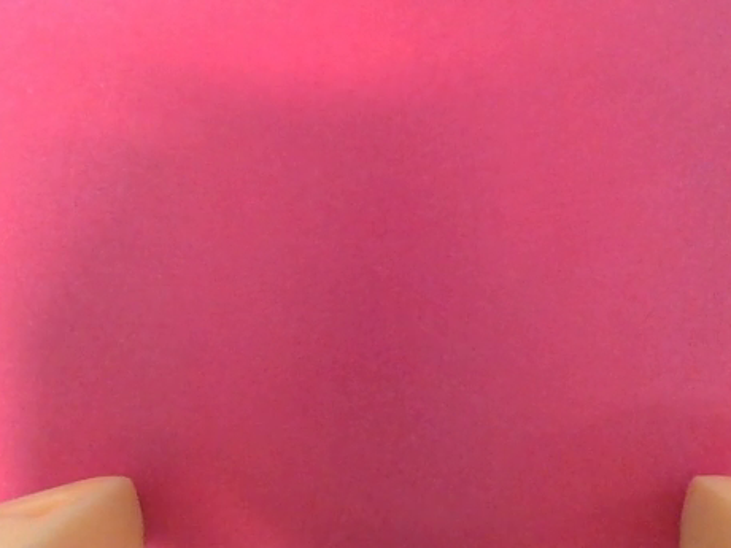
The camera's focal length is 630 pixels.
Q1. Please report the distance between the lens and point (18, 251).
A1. roughly 91 millimeters

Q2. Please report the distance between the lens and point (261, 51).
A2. roughly 84 millimeters

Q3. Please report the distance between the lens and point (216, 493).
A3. roughly 94 millimeters

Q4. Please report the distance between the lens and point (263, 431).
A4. roughly 92 millimeters

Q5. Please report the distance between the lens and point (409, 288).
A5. roughly 88 millimeters

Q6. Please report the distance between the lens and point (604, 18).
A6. roughly 81 millimeters

